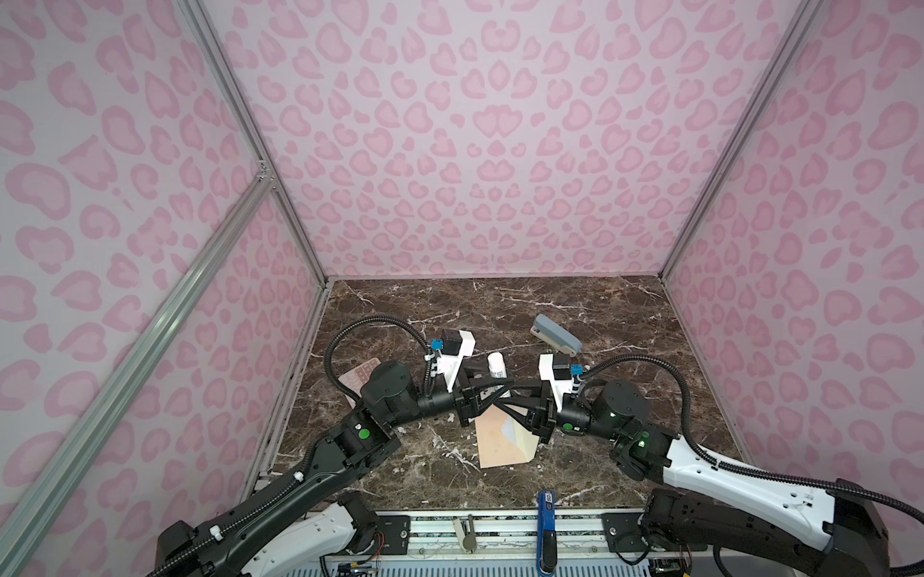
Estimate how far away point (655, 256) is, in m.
1.210
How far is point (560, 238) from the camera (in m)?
1.159
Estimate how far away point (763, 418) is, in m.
0.867
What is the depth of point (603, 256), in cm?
121.8
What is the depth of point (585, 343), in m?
1.057
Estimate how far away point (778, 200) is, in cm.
81.4
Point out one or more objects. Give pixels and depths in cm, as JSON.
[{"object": "blue grey stapler", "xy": [544, 328], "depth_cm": 103.2}]
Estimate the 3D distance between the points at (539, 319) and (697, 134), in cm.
61.5
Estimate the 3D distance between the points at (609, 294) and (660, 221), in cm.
26.8
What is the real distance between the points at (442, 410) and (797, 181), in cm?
88.2
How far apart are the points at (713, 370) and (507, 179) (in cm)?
80.8
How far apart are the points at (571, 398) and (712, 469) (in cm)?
20.7
